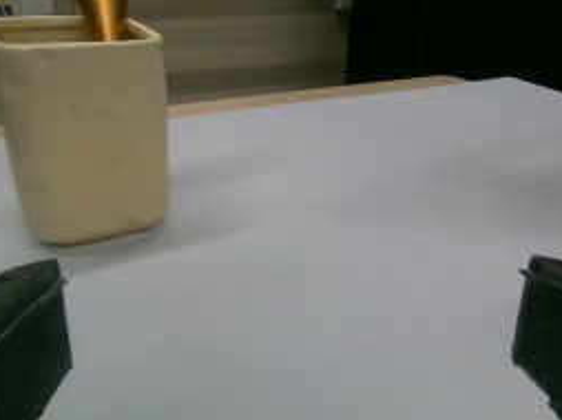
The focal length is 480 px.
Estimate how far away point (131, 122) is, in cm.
24.7
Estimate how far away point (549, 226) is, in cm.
32.1
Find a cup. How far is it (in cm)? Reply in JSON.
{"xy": [78, 87], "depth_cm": 22.5}
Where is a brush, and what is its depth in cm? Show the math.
Pixel: (111, 23)
Opposite edges: (82, 11), (125, 11)
Size in the image = 125 − 82 = 43 px
Physical size ≈ 2.3 cm
Depth = focal length × physical size ÷ size in the image = 480 × 2.3 ÷ 43 = 25.7 cm
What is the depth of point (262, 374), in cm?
20.3
